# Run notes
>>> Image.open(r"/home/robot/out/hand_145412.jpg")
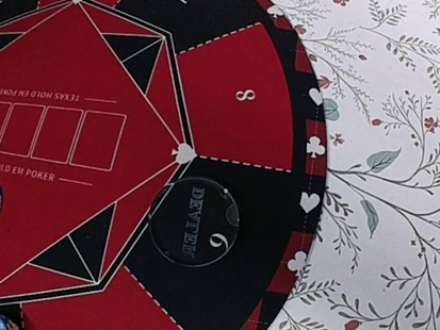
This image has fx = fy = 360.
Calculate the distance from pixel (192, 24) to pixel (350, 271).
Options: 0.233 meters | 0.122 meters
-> 0.233 meters
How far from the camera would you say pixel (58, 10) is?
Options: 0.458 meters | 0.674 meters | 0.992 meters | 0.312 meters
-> 0.312 meters
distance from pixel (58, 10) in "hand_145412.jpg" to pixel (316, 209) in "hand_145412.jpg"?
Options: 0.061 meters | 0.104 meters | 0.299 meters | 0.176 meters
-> 0.299 meters
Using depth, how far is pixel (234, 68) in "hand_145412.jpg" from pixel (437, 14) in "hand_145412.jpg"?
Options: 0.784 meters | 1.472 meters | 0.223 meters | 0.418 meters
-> 0.223 meters
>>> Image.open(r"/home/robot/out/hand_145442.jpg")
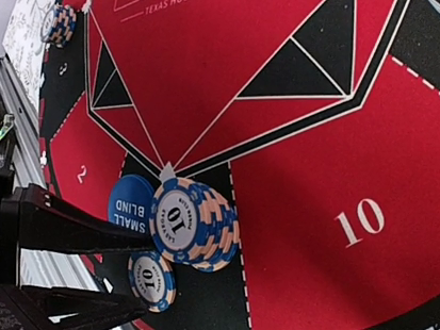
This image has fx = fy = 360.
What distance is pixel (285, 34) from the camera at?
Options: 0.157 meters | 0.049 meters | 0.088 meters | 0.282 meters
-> 0.157 meters
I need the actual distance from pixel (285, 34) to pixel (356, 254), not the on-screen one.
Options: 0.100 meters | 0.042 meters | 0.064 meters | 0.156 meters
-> 0.100 meters
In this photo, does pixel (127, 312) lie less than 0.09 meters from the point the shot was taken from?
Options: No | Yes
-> No
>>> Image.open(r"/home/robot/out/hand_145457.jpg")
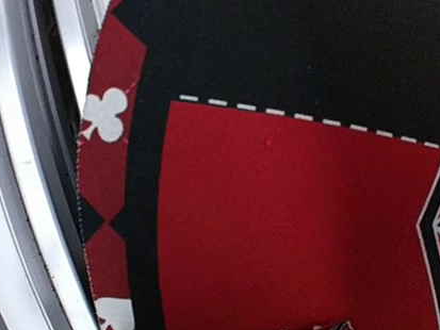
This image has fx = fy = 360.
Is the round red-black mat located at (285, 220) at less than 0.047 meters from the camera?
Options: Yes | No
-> No
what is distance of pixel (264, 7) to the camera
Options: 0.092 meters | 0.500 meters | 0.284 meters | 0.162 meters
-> 0.092 meters
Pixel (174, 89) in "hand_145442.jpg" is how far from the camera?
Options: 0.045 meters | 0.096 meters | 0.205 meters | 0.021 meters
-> 0.205 meters
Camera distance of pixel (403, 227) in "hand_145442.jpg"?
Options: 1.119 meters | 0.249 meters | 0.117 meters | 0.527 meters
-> 0.117 meters
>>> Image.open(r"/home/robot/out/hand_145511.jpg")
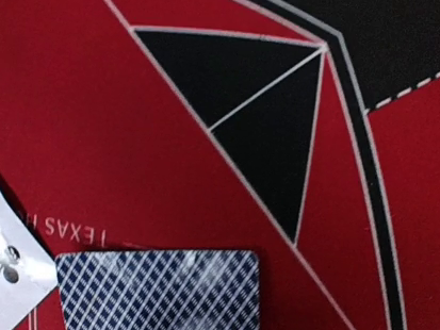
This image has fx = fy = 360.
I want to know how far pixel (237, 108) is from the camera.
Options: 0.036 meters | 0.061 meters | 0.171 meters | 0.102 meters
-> 0.102 meters
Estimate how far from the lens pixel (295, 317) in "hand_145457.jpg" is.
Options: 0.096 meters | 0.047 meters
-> 0.096 meters
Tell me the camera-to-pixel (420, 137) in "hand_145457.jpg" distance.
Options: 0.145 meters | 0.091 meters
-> 0.091 meters
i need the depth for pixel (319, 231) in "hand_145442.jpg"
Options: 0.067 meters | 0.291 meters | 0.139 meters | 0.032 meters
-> 0.139 meters
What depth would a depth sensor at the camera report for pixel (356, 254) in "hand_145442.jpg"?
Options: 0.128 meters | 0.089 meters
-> 0.128 meters
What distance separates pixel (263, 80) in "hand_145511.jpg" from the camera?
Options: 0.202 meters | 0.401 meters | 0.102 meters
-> 0.102 meters
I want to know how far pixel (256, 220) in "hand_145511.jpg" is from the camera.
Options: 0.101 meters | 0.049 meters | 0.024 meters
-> 0.101 meters
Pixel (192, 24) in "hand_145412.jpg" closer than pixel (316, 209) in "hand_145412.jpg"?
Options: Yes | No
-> No
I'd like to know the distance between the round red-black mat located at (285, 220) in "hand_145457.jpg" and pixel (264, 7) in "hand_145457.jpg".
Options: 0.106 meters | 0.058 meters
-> 0.058 meters
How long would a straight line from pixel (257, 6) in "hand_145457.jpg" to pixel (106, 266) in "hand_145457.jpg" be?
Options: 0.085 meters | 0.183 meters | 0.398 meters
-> 0.085 meters
